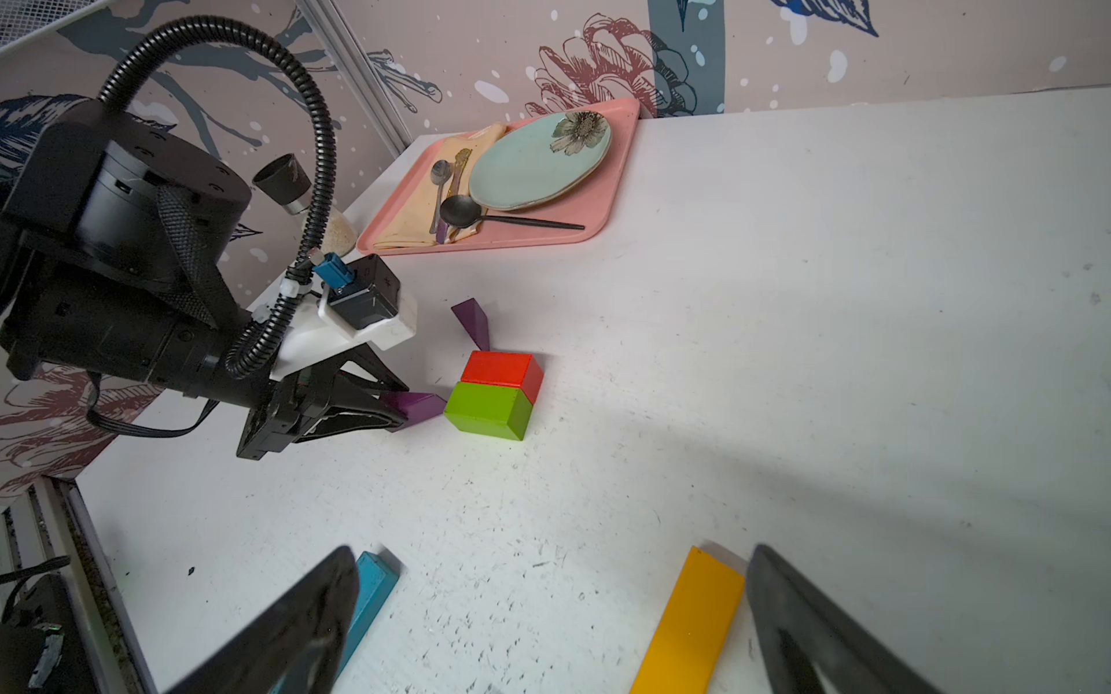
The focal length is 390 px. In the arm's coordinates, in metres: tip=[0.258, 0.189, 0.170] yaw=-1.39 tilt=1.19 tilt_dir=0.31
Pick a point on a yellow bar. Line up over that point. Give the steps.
Yellow bar: pixel (690, 619)
Spot straight below the gripper: (642, 639)
Offset right in the picture ≈ 0.027 m
Offset up in the picture ≈ 0.006 m
Picture right, in the arm's axes = (cos(yaw), sin(yaw)) = (cos(-1.39), sin(-1.39)) = (0.180, -0.984)
Picture up, in the arm's axes = (-sin(yaw), cos(yaw)) = (0.984, 0.180)
Move = offset right × picture right + offset up × picture up = 0.027 × (0.180, -0.984) + 0.006 × (0.984, 0.180) = (0.011, -0.025) m
New position = tip + move = (0.258, 0.189) + (0.011, -0.025) = (0.269, 0.164) m
Distance to move = √(0.011² + (-0.025)²) = 0.027 m
Lined up before the move (within 0.02 m)? 0.027 ≥ 0.02, so no
